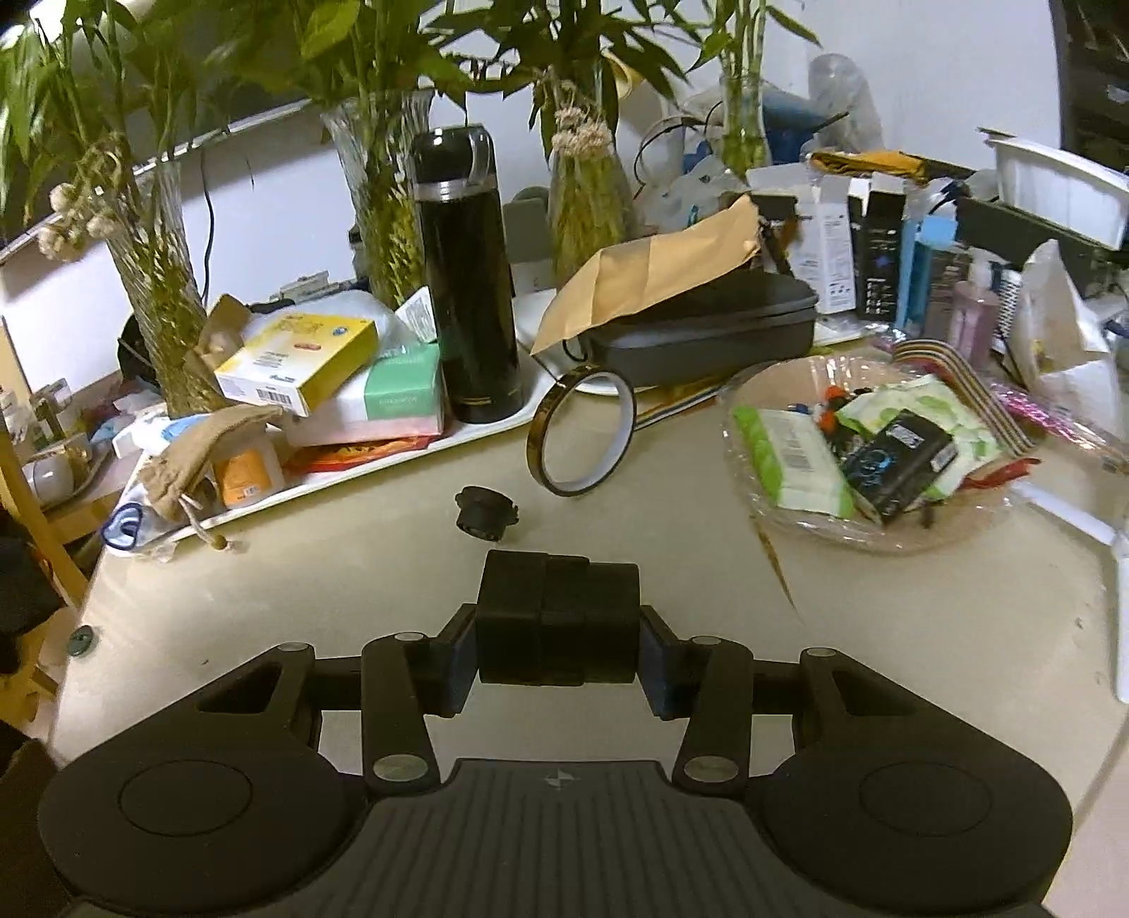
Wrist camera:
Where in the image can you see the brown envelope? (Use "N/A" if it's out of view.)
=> <657, 276>
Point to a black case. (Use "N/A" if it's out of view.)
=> <699, 332>
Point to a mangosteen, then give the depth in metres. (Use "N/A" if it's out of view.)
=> N/A
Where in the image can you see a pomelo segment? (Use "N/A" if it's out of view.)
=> N/A
